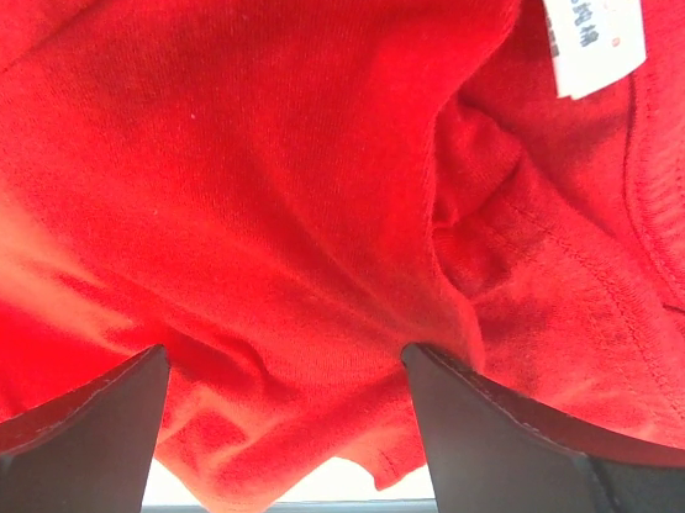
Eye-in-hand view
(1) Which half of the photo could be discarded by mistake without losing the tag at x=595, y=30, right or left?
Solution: left
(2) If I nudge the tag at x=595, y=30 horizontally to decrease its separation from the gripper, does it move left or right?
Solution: left
